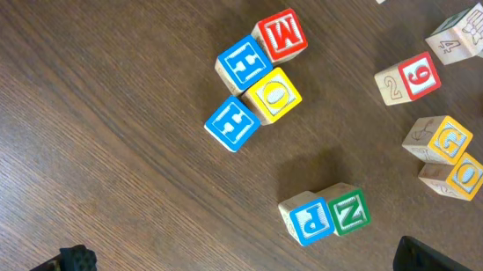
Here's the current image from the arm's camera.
To crop the blue block near (311, 216) out of this picture while leaving the blue-faced cube near (232, 123) in, which edge, right or left, should the crop come from?
[a] left [b] right
b
Asked which side of the blue-faced cube near (232, 123) the blue block near (311, 216) is on, which answer would be the truth, right or left?
[a] left [b] right
b
Using screen coordinates where y increases downward, is the dy needed to move a cursor from the blue-faced cube near (232, 123) to the blue block near (311, 216) positive or negative?
[a] negative [b] positive
b
